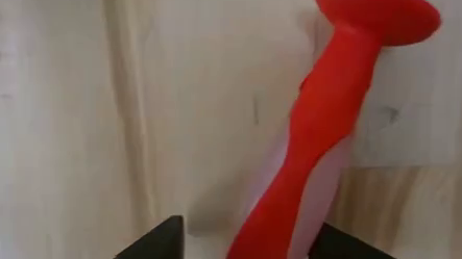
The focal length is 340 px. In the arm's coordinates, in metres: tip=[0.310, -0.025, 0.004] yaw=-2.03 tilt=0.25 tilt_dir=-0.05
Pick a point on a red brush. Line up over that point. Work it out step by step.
Red brush: at (301, 182)
Going straight down, the gripper lands at: (251, 233)
Gap right in the image: about 0.012 m
Gap up in the image: about 0.021 m
Image right, in the arm's axes = (cos(yaw), sin(yaw)) = (cos(-2.03), sin(-2.03)) = (-0.443, -0.896)
Image up, in the arm's axes = (-sin(yaw), cos(yaw)) = (0.896, -0.443)
Move = gap right * image right + gap up * image up = 0.012 * (-0.443, -0.896) + 0.021 * (0.896, -0.443) = (0.014, -0.020) m
Goal = tip + move = (0.310, -0.025) + (0.014, -0.020) = (0.324, -0.045) m
Distance to move = sqrt(0.014^2 + (-0.020)^2) = 0.024 m
Lined up to begin with (within 0.02 m)? 0.024 >= 0.02, so no
